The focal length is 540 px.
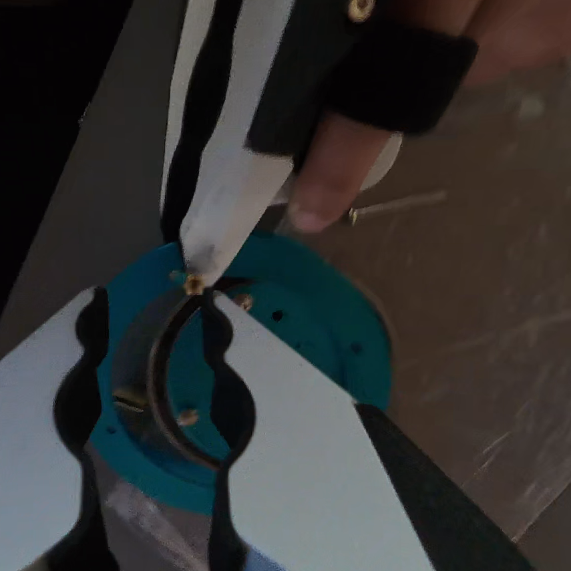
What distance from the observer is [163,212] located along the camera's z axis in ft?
0.582

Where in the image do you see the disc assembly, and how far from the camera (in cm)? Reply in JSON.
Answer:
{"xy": [306, 322], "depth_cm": 19.8}

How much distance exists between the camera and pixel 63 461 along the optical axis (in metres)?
0.074

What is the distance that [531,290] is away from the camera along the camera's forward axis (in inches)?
9.79

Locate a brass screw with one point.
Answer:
(194, 284)

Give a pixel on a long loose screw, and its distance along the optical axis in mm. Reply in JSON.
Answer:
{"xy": [399, 203], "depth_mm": 233}

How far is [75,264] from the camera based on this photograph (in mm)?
213
